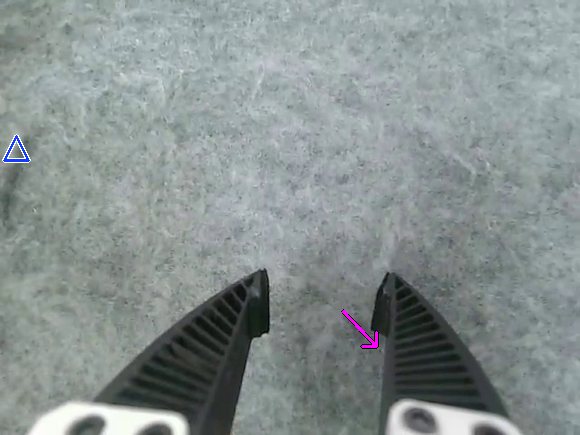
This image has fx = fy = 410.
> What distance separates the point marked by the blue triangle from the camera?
18.8 centimeters
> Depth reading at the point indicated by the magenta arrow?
15.5 centimeters
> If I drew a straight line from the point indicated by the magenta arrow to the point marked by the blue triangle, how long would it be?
18.1 centimeters
